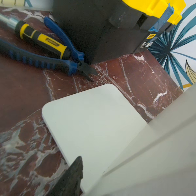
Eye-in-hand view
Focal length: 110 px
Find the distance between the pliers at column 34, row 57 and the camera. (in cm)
18.2 cm
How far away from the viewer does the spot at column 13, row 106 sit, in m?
0.156 m
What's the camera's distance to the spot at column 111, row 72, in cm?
27.6 cm
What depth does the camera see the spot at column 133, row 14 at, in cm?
15.2 cm
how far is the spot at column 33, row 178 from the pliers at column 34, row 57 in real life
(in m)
0.149 m
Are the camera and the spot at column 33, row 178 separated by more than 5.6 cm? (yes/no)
yes
